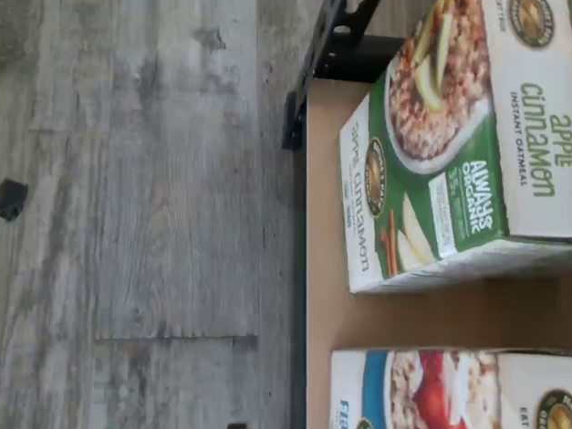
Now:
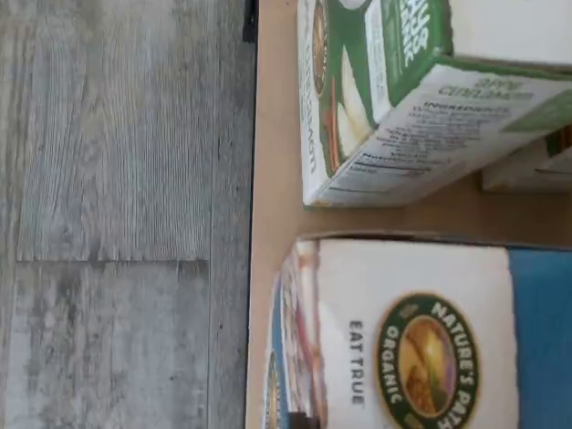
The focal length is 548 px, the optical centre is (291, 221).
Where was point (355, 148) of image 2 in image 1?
[417, 267]
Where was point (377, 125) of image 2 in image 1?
[441, 258]
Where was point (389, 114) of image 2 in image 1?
[453, 254]
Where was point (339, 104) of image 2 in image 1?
[400, 231]
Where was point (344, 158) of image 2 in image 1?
[404, 270]
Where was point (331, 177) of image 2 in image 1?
[386, 279]
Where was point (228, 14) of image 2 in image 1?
[269, 127]
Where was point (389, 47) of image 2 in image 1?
[455, 214]
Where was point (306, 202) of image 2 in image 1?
[353, 289]
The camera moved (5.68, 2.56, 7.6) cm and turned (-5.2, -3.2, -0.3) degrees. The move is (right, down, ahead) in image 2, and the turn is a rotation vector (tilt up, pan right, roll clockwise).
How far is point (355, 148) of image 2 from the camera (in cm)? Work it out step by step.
Match in image 1: (417, 267)
Lens distortion: small
Corrected for the turn = (417, 267) rotated by (5.2, 3.2, 0.3) degrees = (449, 218)
Shift in x = 449 - 355 = 94 px
Pixels from centre = 449 - 291 = 158 px
Depth = (focal length * move right - pixels from centre * move ahead) / shift = (548 * 5.68 - 158 * 7.6) / 94 = (3112.64 - 1200.8) / 94 = 1911.84 / 94 = 20.3 cm
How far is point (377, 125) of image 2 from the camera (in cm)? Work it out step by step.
Match in image 1: (441, 258)
Lens distortion: small
Corrected for the turn = (441, 258) rotated by (5.2, 3.2, 0.3) degrees = (474, 209)
Shift in x = 474 - 377 = 97 px
Pixels from centre = 474 - 291 = 183 px
Depth = (focal length * move right - pixels from centre * move ahead) / shift = (548 * 5.68 - 183 * 7.6) / 97 = (3112.64 - 1390.8) / 97 = 1721.84 / 97 = 17.8 cm
